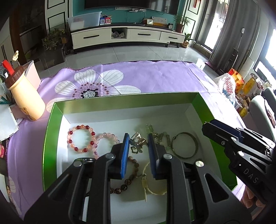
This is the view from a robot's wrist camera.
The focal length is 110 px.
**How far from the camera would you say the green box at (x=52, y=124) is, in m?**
0.123 m.

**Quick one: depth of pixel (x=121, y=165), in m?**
0.072 m.

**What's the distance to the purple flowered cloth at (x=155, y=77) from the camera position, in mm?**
325 mm.

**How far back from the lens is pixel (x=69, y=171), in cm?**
5.5 cm.

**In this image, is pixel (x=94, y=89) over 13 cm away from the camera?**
Yes.

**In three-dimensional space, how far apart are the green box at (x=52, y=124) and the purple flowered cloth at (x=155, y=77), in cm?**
30.2 cm.

